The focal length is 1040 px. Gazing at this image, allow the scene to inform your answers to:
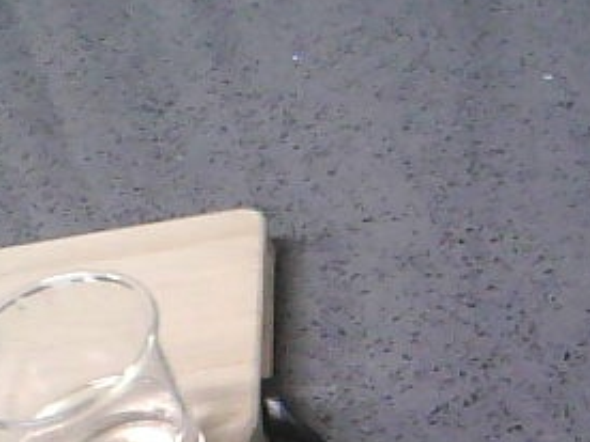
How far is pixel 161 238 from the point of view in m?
0.362

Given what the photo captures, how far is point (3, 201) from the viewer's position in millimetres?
438

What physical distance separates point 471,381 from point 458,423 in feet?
0.054

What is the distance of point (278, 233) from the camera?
382mm

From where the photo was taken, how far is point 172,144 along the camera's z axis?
446mm

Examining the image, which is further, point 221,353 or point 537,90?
point 537,90

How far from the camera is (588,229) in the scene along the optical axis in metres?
0.346

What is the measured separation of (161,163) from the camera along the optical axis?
436 millimetres

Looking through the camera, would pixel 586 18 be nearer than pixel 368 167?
No

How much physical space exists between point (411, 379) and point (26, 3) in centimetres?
37.8

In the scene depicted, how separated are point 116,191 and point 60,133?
0.062m

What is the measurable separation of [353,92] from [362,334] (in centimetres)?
14.8

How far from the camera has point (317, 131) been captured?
0.430 m

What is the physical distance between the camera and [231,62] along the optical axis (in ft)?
1.612

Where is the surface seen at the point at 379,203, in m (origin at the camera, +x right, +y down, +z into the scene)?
(0.031, -0.006, 0.383)

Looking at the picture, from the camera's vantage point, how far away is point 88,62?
52.3 cm

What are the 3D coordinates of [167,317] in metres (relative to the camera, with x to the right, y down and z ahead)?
(-0.040, 0.030, 0.328)

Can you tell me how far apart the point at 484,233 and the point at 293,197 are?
7.8cm

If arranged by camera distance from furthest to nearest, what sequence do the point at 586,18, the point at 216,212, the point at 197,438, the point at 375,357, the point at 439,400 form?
the point at 586,18, the point at 216,212, the point at 375,357, the point at 439,400, the point at 197,438

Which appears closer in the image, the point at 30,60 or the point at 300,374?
the point at 300,374

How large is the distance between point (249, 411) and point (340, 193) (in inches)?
4.94

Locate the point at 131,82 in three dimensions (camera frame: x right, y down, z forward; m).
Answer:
(-0.076, -0.064, 0.497)

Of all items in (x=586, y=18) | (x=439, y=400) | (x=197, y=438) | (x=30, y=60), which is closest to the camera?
(x=197, y=438)
